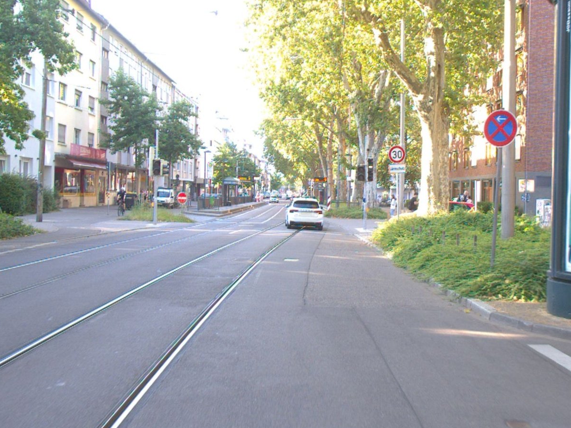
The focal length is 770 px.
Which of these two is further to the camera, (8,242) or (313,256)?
(8,242)

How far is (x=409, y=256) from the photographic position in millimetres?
18693

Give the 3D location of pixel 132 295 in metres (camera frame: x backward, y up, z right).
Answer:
(-11.79, -1.17, -2.30)

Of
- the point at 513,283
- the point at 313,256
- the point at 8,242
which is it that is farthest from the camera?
the point at 8,242

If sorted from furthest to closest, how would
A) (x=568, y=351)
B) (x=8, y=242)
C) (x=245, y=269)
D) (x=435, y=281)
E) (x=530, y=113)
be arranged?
(x=530, y=113), (x=8, y=242), (x=245, y=269), (x=435, y=281), (x=568, y=351)

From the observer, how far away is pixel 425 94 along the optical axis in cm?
2770

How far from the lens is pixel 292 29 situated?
94.2 feet

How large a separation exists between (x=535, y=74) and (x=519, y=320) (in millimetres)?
47726

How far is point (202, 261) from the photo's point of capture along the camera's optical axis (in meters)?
17.7

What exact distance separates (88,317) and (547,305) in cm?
618

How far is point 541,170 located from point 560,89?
46801mm

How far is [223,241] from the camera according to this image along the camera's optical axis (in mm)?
24916

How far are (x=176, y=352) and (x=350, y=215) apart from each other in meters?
44.4

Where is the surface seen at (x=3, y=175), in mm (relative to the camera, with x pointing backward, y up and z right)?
(-41784, 1950, -14971)

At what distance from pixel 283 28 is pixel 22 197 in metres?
21.6

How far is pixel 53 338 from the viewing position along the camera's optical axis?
8348 millimetres

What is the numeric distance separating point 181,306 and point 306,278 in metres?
4.21

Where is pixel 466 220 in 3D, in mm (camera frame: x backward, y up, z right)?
(-22582, -202, 5370)

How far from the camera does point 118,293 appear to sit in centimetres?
1201

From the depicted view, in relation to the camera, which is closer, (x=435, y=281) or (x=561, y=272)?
(x=561, y=272)

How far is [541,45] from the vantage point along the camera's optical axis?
5394 centimetres

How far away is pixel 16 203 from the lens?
41.5m

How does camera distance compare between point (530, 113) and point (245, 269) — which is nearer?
point (245, 269)
